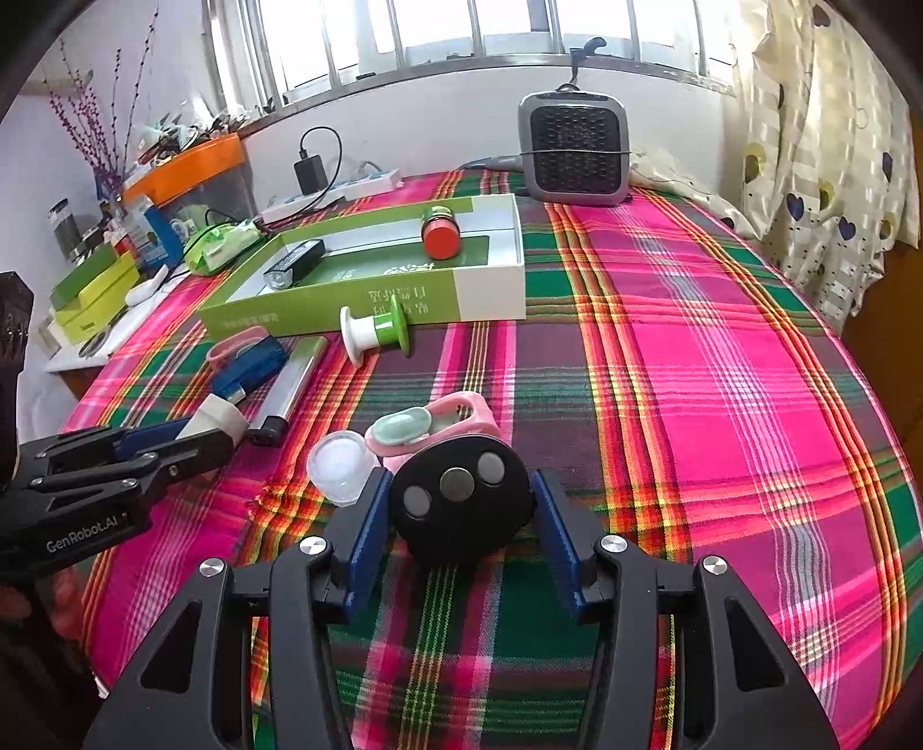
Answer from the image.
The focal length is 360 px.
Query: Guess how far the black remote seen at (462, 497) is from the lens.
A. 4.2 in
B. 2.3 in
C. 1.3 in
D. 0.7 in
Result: A
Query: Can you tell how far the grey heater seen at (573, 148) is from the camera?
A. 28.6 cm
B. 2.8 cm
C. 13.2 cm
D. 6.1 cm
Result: A
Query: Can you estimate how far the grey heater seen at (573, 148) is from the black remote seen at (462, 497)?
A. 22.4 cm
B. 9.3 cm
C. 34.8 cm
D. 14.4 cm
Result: C
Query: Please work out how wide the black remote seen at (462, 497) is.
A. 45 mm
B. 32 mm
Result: A
